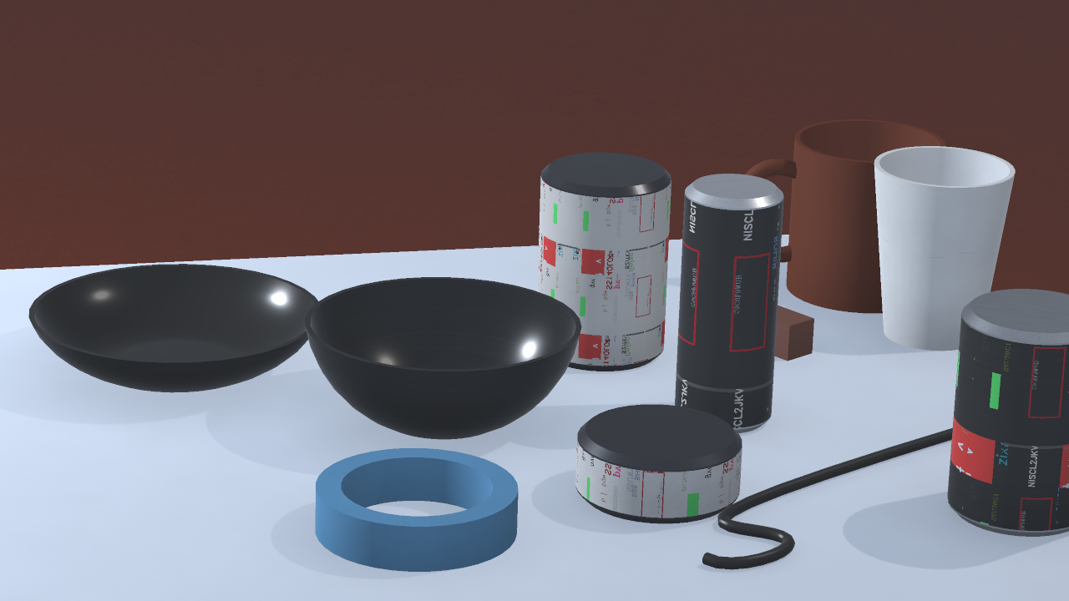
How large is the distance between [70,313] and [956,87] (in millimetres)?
3637

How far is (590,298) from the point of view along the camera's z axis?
73.57 inches

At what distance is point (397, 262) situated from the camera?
205.6 cm

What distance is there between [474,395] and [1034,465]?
0.293m

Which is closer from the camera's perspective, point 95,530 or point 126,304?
point 95,530

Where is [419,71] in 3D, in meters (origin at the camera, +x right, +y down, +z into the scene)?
(-0.186, -0.371, 5.380)

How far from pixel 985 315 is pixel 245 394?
1.392 feet

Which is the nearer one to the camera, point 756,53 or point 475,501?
point 475,501

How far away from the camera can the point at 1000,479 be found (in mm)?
1671

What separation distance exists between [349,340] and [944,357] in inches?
13.85

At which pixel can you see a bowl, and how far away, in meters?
(174, 325), 1.917 meters

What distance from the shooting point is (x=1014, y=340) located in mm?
1646

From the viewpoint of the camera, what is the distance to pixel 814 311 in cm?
199.3

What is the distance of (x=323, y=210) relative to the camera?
4.680 m

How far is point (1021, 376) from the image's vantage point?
1.650 meters

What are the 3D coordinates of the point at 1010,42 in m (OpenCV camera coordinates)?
(0.812, -0.439, 5.659)

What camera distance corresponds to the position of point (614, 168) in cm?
188.4

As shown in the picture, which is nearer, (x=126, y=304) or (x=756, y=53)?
(x=126, y=304)
